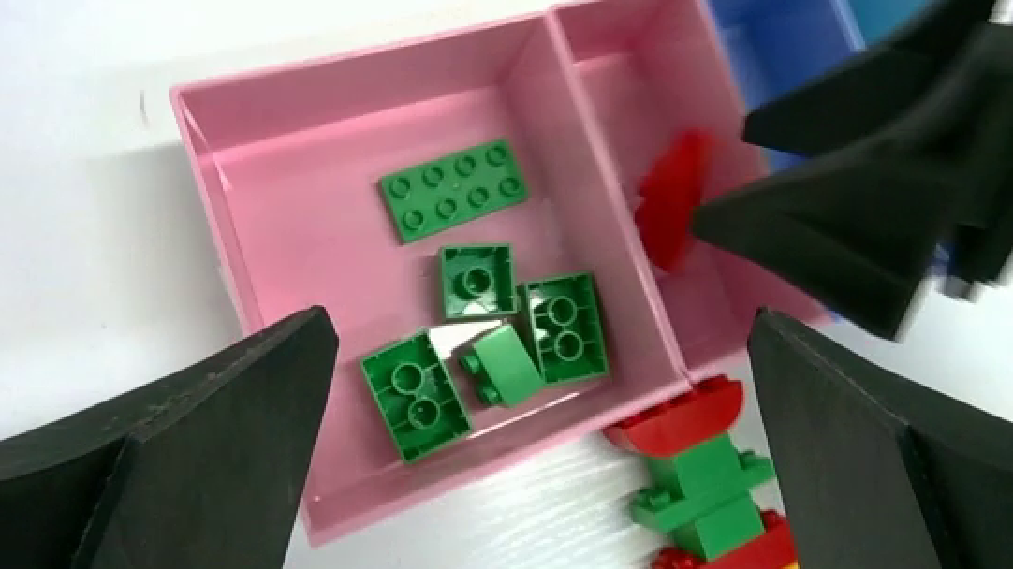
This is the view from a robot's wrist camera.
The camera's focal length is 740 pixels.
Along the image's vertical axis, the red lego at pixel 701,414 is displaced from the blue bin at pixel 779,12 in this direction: down.
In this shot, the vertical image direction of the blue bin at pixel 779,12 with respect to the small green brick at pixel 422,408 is up.
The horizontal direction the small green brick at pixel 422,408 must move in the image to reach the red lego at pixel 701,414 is right.
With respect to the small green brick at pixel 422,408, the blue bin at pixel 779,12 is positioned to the right in the frame.
